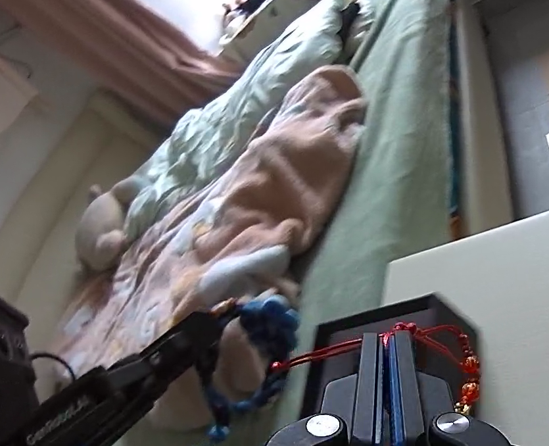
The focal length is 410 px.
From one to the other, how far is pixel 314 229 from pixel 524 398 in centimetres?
32.1

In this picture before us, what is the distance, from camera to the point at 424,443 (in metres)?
0.069

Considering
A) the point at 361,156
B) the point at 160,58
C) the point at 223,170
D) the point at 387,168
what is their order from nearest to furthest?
1. the point at 387,168
2. the point at 361,156
3. the point at 223,170
4. the point at 160,58

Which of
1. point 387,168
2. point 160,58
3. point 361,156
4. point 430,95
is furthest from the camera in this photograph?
point 160,58

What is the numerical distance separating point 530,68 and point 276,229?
1042mm

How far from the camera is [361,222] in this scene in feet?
1.427

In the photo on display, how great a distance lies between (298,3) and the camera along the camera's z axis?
1.613 meters

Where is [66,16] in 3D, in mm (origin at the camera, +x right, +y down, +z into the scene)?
(-1220, -1099, 1810)

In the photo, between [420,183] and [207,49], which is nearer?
[420,183]

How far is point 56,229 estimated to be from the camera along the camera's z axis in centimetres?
199.9

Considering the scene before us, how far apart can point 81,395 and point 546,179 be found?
3.070ft

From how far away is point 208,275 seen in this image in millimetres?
440

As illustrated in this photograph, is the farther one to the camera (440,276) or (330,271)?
(330,271)

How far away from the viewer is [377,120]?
552 millimetres

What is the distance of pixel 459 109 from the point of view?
0.706 m

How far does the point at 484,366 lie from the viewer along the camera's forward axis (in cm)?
22.2

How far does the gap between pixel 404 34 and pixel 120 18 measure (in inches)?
66.54

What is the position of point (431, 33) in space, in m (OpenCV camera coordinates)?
(0.303, -0.399, 0.730)

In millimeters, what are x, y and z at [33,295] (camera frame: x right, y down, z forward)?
(-1270, 334, 1796)

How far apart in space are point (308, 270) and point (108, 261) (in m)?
1.229

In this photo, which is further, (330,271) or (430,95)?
(430,95)

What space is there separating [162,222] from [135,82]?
4.384 feet

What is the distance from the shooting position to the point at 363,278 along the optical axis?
0.377 metres
